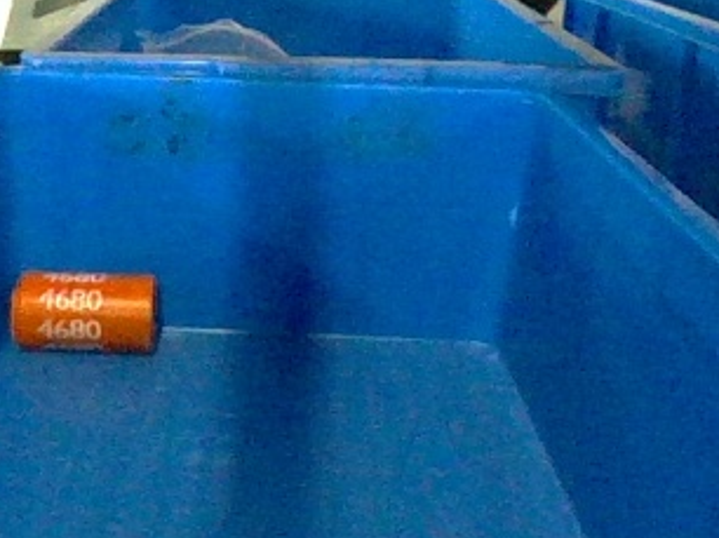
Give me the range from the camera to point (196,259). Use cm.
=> 54.0
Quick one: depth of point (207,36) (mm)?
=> 752
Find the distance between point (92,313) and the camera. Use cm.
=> 50.6
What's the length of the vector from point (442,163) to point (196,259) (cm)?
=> 15.0
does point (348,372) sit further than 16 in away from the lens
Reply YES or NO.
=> YES
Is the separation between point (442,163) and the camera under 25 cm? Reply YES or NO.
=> NO
